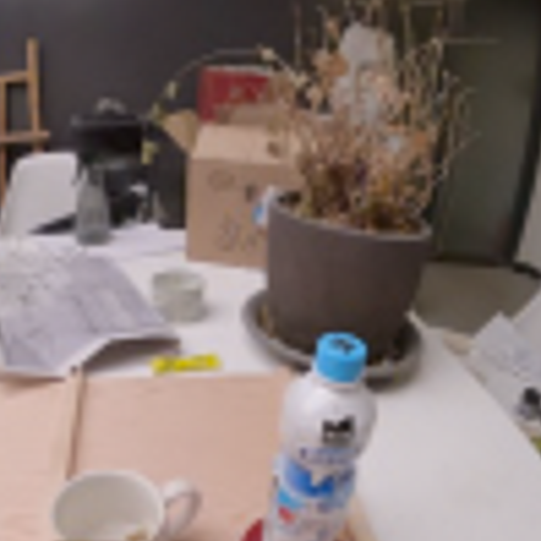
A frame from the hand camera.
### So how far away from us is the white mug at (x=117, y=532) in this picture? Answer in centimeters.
33.6 centimeters

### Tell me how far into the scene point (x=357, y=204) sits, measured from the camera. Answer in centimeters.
61.6 centimeters

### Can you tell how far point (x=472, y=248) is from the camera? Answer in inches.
148.7 inches

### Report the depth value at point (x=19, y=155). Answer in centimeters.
226.4 centimeters

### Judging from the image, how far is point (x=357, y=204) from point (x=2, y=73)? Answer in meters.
2.287 meters

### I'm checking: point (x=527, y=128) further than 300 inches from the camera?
No

